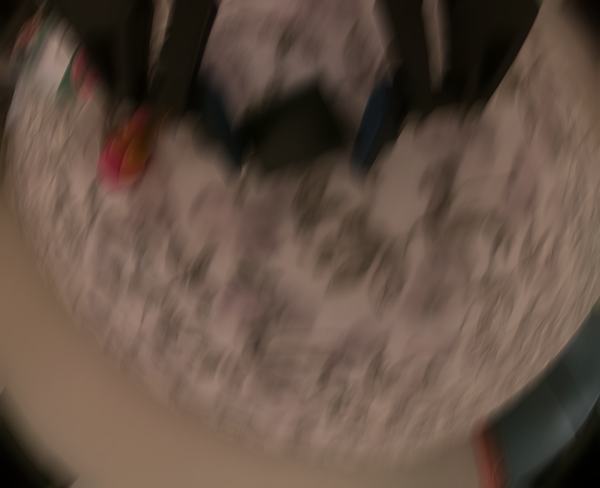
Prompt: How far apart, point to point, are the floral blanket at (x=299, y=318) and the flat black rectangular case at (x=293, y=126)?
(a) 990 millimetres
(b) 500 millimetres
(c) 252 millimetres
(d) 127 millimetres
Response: d

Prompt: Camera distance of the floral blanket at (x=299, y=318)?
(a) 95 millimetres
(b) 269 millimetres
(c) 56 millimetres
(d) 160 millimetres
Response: d

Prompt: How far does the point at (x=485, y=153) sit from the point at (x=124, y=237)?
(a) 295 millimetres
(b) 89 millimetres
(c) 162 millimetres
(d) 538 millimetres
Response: a

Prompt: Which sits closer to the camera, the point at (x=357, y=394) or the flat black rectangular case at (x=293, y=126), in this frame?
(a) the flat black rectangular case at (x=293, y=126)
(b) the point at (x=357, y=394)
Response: a

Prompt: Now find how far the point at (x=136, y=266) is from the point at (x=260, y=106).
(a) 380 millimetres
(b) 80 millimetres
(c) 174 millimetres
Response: c

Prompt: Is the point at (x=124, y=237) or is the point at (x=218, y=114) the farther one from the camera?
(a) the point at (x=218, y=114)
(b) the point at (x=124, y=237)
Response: b

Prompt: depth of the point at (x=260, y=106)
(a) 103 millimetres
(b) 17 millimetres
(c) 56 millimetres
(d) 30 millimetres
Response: a

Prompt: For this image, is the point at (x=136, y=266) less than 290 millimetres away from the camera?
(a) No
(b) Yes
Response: b

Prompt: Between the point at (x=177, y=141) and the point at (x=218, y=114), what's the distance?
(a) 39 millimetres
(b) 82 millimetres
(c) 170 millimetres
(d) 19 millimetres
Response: b

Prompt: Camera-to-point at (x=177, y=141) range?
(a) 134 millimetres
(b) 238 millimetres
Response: a

